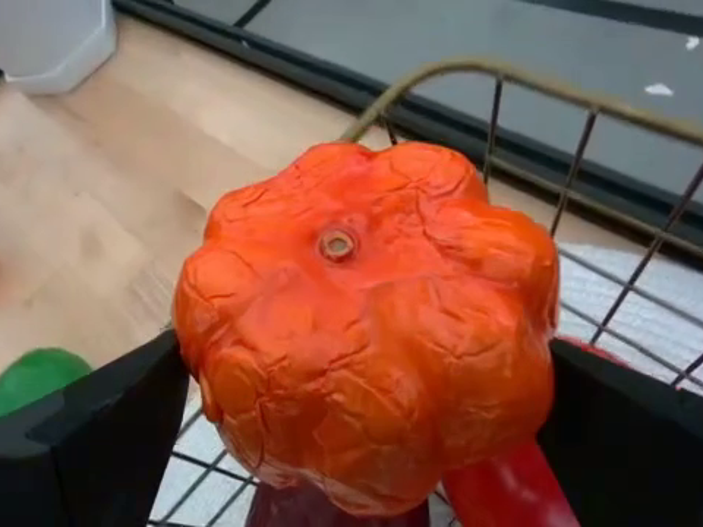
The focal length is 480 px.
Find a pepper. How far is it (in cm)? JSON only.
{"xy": [372, 316], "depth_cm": 8.0}
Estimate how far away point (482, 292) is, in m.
0.080
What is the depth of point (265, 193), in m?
0.103
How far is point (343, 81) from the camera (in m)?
0.322
